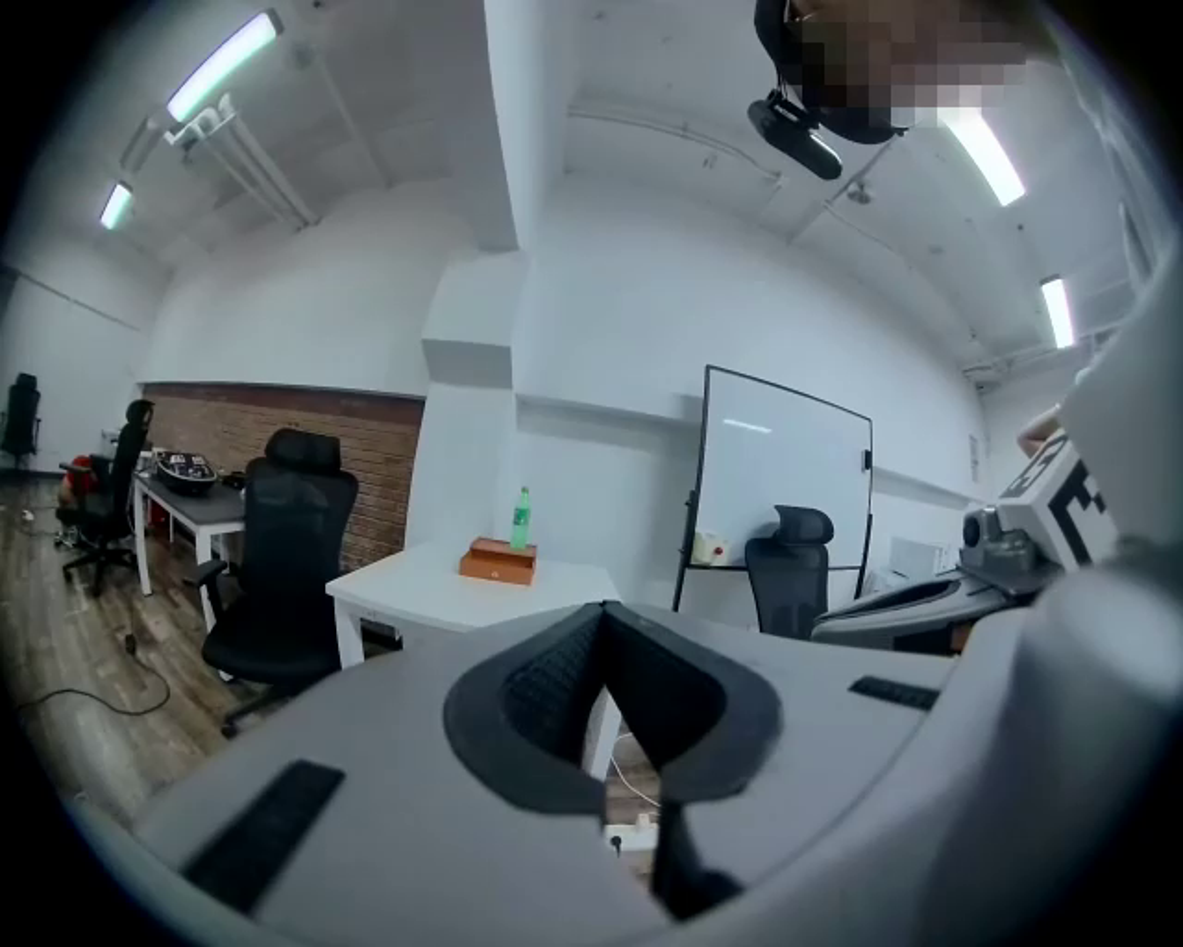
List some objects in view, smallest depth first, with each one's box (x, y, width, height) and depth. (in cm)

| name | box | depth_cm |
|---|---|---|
| brown wooden box | [458, 538, 78, 46] | 94.9 |
| green bottle | [510, 486, 21, 63] | 101.6 |
| black office chair | [745, 505, 89, 135] | 102.6 |
| whiteboard | [695, 366, 177, 204] | 119.0 |

